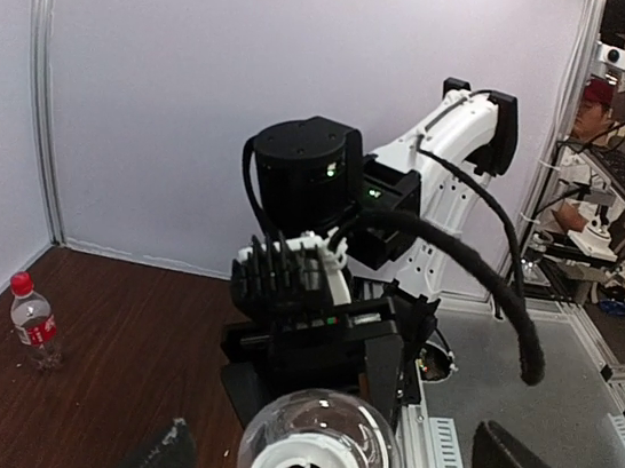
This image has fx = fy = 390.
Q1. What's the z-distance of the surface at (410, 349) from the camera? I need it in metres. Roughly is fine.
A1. 0.53 metres.

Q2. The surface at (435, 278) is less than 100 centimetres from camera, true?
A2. Yes.

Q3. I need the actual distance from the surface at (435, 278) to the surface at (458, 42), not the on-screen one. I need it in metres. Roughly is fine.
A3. 0.39 metres.

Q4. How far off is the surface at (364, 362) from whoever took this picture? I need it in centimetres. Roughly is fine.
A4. 18 centimetres.

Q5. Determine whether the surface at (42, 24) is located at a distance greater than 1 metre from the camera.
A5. No.

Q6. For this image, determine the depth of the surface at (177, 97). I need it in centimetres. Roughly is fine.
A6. 65 centimetres.

